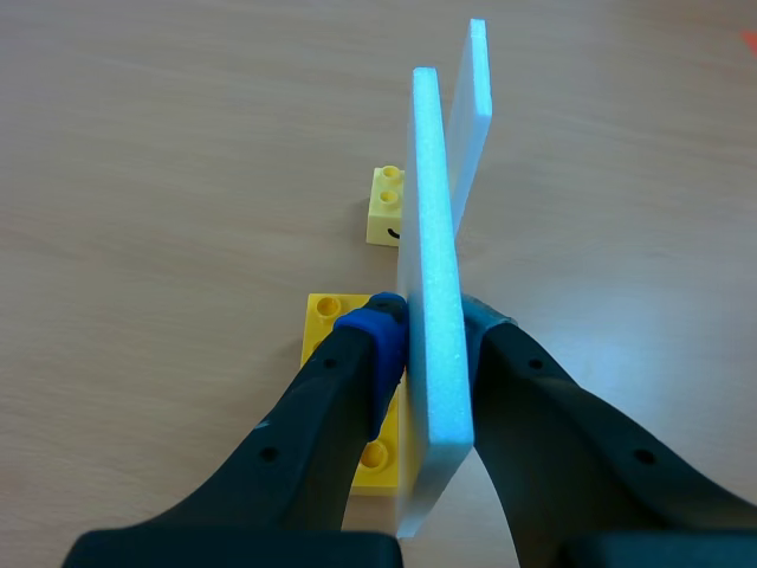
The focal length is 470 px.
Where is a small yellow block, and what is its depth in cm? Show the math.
Position in the image: (387, 207)
Endpoints: (381, 245), (389, 166)
Apparent size = sqrt((389 - 381)**2 + (245 - 166)**2) = 79 px
True size ~ 3.7 cm
Distance = focal length * true size / apparent size = 470 * 3.7 / 79 = 22.0 cm
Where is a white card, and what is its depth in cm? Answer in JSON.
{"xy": [440, 237], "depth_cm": 9.7}
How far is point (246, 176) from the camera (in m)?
0.233
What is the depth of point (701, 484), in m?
0.061
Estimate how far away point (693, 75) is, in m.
0.325
